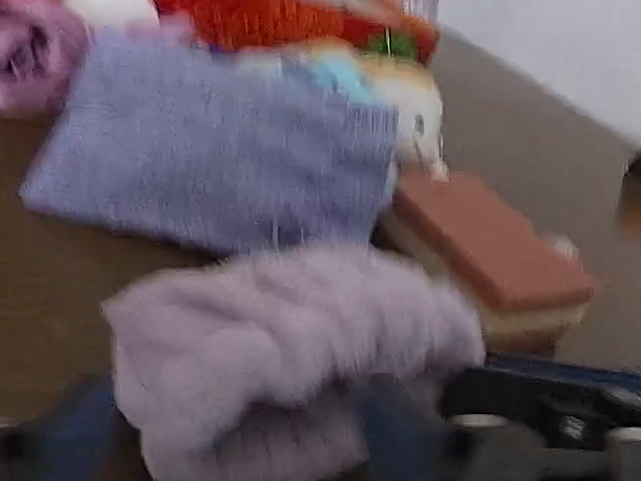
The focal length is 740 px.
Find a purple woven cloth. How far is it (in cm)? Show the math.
Position in the image: (169, 142)
Edge pixels: (63, 116), (386, 199)
Span in pixels = √((386 − 63)² + (199 − 116)²) = 333 px
True span ≈ 13.7 cm
Distance from the camera = focal length × true span / span in pixels = 740 × 13.7 / 333 = 30.4 cm
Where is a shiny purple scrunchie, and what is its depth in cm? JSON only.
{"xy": [27, 44], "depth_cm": 34.5}
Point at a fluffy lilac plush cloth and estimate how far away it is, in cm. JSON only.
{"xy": [234, 364], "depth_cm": 14.9}
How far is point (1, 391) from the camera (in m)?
0.20
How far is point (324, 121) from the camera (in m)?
0.29
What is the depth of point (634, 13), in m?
0.81
